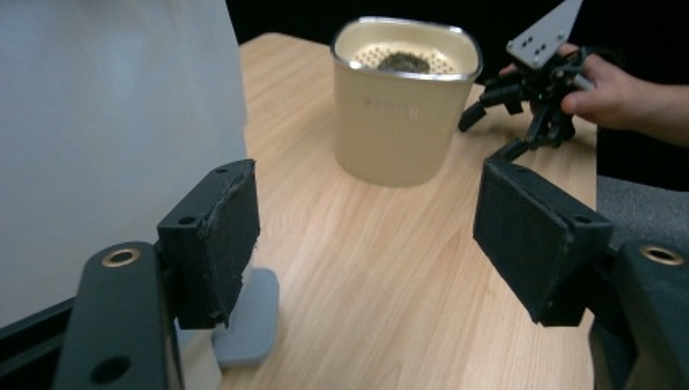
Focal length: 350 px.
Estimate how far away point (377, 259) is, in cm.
31.6
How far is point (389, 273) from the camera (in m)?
0.30
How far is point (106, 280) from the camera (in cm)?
6.5
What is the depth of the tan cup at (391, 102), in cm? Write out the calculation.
Real size: about 12.4 cm
Opposite edges: (335, 102), (465, 102)
Apparent size = 465 - 335 = 130 px
Distance = focal length * real size / apparent size = 350 * 12.4 / 130 = 33.4 cm
